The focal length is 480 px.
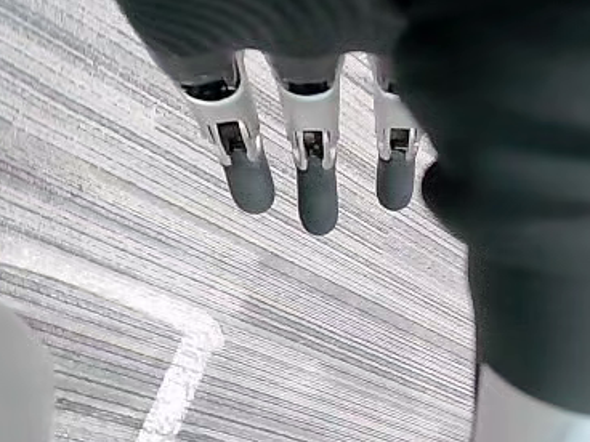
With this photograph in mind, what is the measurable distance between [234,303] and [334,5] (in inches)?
21.24

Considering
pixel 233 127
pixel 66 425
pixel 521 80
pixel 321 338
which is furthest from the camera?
pixel 321 338

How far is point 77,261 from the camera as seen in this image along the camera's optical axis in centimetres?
51.8

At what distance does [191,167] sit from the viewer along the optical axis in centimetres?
58.3

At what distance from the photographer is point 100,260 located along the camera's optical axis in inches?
20.79

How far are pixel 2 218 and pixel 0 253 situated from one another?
3.3 centimetres

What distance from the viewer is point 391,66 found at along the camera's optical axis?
0.071 metres

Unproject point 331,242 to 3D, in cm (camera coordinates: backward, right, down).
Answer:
(-66.2, 5.0, 3.0)

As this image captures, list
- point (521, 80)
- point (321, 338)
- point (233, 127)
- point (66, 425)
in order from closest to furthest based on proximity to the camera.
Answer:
1. point (521, 80)
2. point (233, 127)
3. point (66, 425)
4. point (321, 338)

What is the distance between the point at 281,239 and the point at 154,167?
16.9 cm

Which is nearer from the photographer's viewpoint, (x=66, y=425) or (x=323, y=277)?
(x=66, y=425)

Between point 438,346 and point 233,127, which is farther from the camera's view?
point 438,346

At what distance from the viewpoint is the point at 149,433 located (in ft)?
1.740

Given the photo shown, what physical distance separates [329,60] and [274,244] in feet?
1.742

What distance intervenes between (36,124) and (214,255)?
8.38 inches

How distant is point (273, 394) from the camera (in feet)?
1.965

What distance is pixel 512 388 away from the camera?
65mm

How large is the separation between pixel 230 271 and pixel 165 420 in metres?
0.183

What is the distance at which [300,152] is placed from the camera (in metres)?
0.154

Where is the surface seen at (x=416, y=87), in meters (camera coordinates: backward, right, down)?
(-0.064, 0.016, -0.017)

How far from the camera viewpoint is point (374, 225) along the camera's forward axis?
0.695 metres

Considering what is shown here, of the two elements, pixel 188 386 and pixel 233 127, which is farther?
pixel 188 386

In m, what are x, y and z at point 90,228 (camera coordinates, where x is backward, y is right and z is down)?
(-0.527, -0.207, 0.010)
